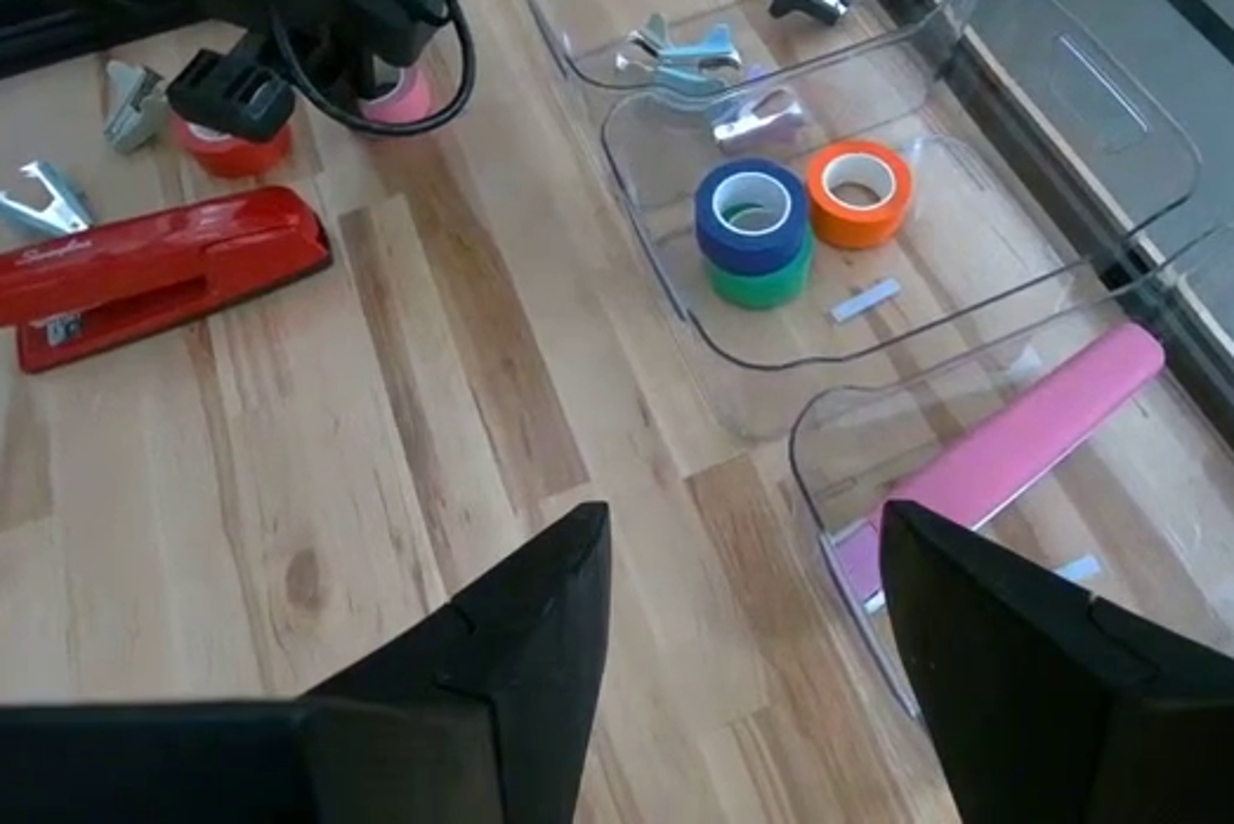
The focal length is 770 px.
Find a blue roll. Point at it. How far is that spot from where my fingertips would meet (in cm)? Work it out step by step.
Where the fingertips would meet: at (754, 532), depth ≈ 10.9 cm
Blue roll: at (751, 194), depth ≈ 43.0 cm
Ahead = object depth − fingertip depth = 43.0 − 10.9 = 32.1 cm
Right of the fingertips ≈ 2.9 cm
Down from the fingertips ≈ -13.3 cm
Straight-line distance = √(ahead² + right² + down²) = √(32.1² + 2.9² + (-13.3)²) = 34.9 cm
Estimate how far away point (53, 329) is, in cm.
43.8
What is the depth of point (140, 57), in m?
0.548
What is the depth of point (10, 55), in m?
0.537
